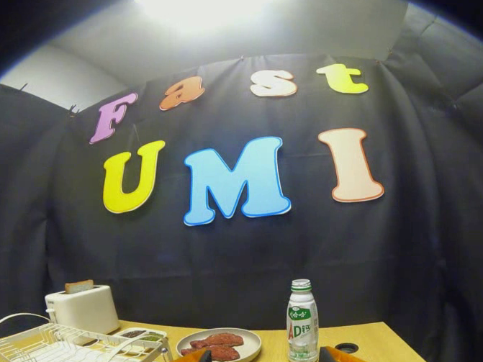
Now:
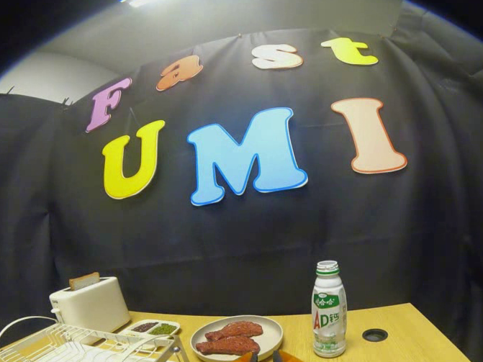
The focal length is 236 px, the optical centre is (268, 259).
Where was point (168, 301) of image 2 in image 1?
[156, 313]
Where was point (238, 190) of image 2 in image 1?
[227, 213]
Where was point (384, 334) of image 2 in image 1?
[355, 347]
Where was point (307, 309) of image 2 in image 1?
[284, 323]
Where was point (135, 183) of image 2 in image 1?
[133, 200]
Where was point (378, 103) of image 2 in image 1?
[362, 134]
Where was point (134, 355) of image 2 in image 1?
[121, 355]
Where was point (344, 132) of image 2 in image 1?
[328, 162]
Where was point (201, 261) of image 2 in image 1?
[190, 277]
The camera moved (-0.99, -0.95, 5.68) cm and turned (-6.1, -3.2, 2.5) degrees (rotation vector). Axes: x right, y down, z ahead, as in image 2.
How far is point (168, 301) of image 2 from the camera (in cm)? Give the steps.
Same point in image 1: (156, 313)
Lens distortion: too large to triangulate
Depth by eye: about 71.0 cm
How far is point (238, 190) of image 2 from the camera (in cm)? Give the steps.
Same point in image 1: (227, 213)
Lens distortion: too large to triangulate
Depth by eye: about 61.6 cm
